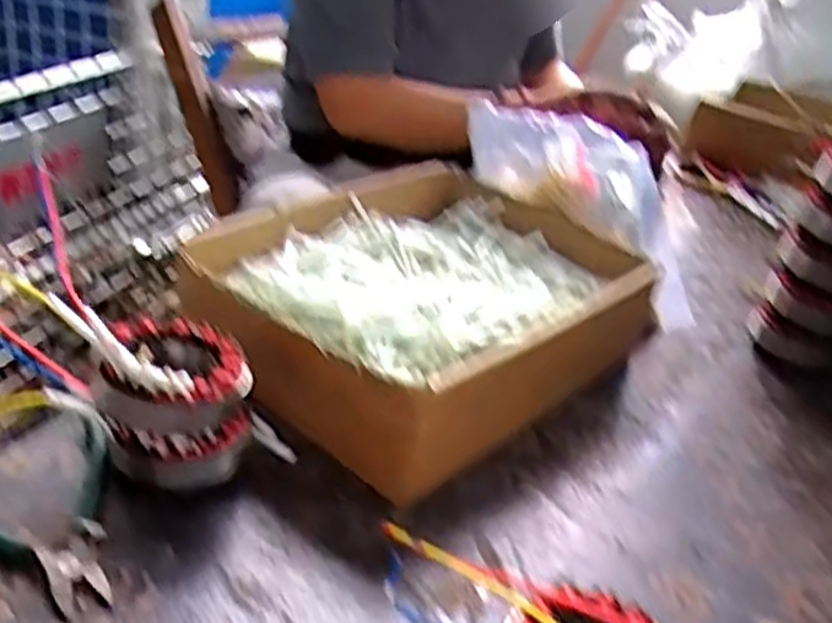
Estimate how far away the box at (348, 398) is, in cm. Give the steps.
Edge pixels: (275, 414), (563, 214)
True size ≈ 27.9 cm
Size in the image = √((563 - 275)² + (414 - 214)²) = 351 px
Focal length ≈ 870 px
Distance = focal length × true size / size in the image = 870 × 27.9 / 351 = 69.2 cm
